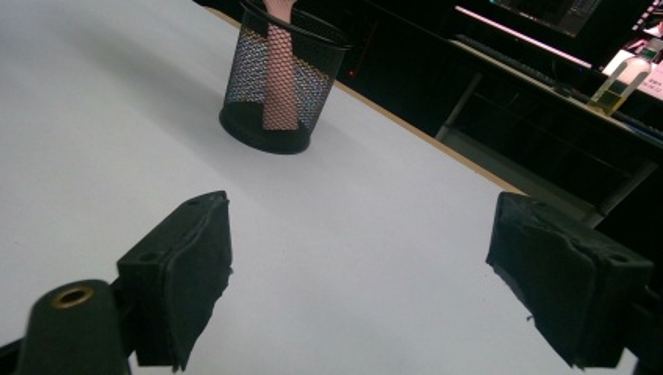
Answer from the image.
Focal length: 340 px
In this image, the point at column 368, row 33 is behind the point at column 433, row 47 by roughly 27.8 inches.
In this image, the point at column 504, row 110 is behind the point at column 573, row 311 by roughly 59.0 inches.
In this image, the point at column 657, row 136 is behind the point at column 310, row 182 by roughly 34.1 inches.
